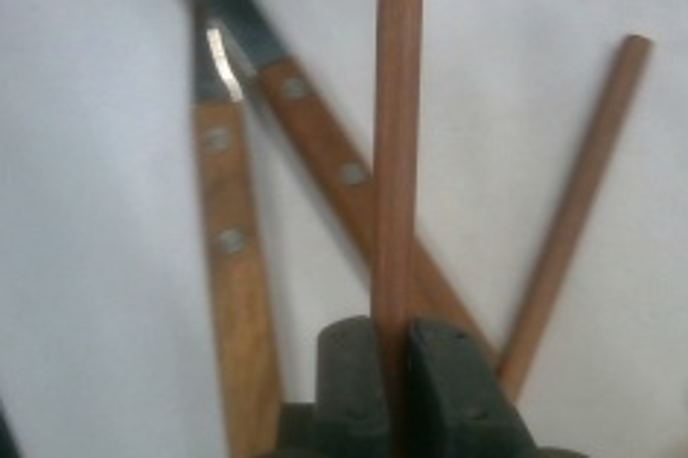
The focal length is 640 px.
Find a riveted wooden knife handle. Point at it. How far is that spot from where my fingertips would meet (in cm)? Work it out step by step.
Where the fingertips would meet: at (384, 361), depth: about 11.2 cm
Riveted wooden knife handle: at (228, 220), depth: about 16.1 cm
Forward = object depth - fingertip depth = 16.1 - 11.2 = 4.9 cm
Right of the fingertips: about -3.6 cm
Down from the fingertips: about -3.3 cm
Straight-line distance = sqrt(forward^2 + right^2 + down^2) = sqrt(4.9^2 + (-3.6)^2 + (-3.3)^2) = 6.9 cm
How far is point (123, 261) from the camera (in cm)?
17.3
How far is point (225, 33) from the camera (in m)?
0.169
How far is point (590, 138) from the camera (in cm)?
17.0
